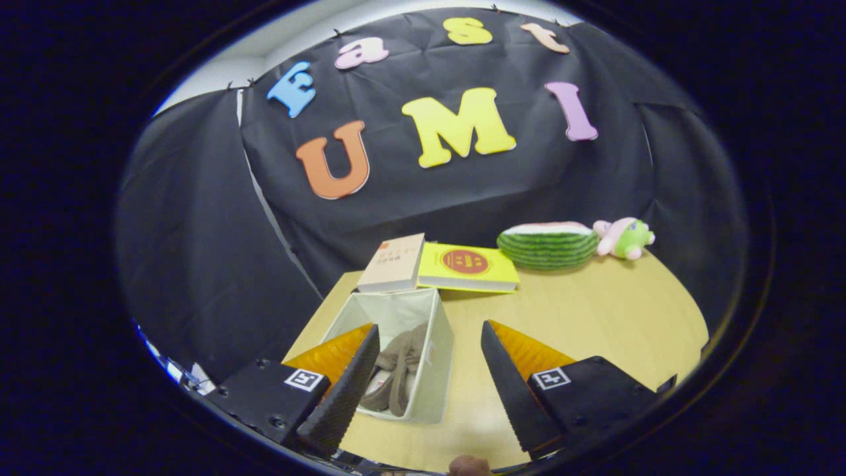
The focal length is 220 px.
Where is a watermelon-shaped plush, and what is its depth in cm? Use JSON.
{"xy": [542, 245], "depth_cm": 52.2}
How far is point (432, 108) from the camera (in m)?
0.64
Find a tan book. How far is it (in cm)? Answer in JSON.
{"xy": [388, 275], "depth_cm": 56.2}
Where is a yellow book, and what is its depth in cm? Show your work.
Pixel: (468, 268)
Opposite edges: (419, 263), (516, 272)
Span in pixels = sqrt((516 - 419)^2 + (272 - 263)^2) = 97 px
Physical span ≈ 27.0 cm
Depth = focal length * physical span / span in pixels = 220 * 27.0 / 97 = 61.2 cm
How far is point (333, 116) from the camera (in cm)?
67.7
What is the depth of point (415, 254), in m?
0.63
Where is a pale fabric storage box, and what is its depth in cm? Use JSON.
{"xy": [398, 311], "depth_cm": 41.8}
